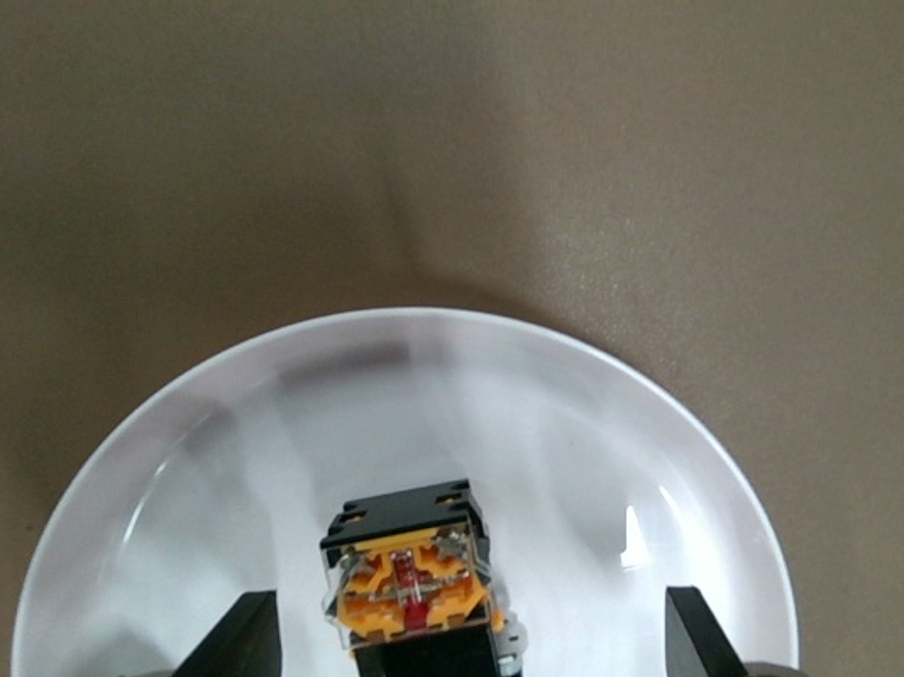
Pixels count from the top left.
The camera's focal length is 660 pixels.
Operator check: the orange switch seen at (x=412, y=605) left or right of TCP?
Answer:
left
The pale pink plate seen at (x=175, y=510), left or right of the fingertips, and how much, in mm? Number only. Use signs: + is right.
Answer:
-73
